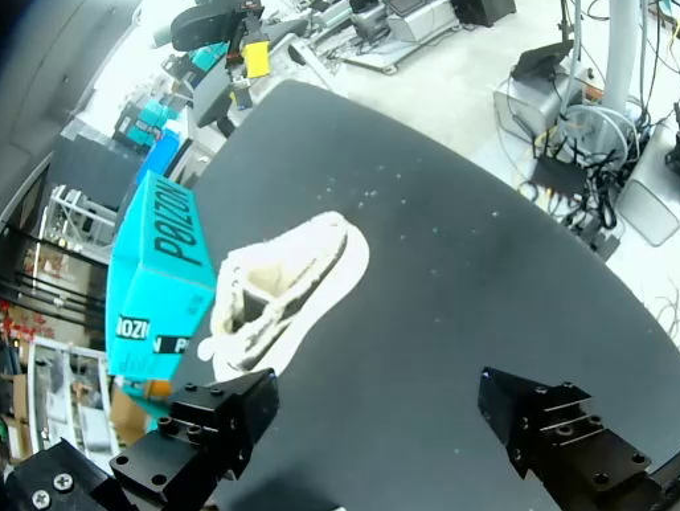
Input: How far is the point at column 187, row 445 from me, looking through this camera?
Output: 52mm
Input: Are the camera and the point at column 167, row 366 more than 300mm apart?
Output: yes
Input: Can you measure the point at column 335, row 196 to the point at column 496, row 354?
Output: 272mm
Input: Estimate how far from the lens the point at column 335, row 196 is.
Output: 369mm
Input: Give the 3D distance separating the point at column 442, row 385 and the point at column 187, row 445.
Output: 226mm
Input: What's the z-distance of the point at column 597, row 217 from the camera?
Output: 614mm
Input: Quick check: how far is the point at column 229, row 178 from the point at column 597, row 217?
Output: 1070mm
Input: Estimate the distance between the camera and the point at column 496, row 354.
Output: 204mm
